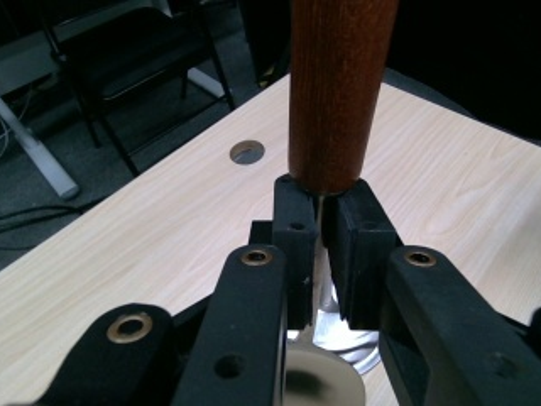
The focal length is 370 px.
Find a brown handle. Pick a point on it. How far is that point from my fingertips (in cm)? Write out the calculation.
Where the fingertips would meet: at (327, 224), depth ~ 11.2 cm
Brown handle: at (340, 27), depth ~ 6.6 cm
Ahead = object depth - fingertip depth = 6.6 - 11.2 = -4.6 cm
Right of the fingertips ~ -0.2 cm
Down from the fingertips ~ -3.8 cm
Total distance = sqrt(ahead**2 + right**2 + down**2) = sqrt((-4.6)**2 + (-0.2)**2 + (-3.8)**2) = 6.0 cm
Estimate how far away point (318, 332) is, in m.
0.34
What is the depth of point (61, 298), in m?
0.39
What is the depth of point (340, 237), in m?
0.09
